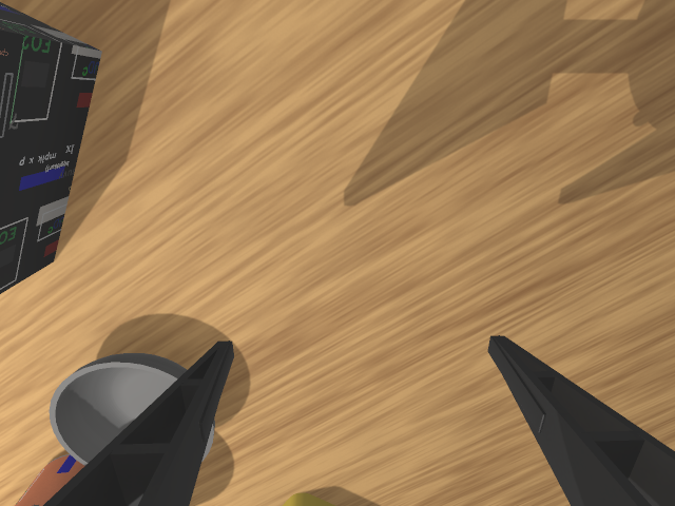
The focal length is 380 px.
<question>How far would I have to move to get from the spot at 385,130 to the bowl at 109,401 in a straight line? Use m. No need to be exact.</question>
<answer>0.22</answer>
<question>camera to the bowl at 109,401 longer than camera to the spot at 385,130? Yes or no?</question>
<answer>Yes</answer>
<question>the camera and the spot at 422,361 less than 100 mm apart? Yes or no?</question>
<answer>No</answer>
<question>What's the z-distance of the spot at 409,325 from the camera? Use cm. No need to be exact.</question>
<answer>22</answer>
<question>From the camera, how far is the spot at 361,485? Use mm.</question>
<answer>267</answer>
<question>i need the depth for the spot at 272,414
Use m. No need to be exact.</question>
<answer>0.24</answer>
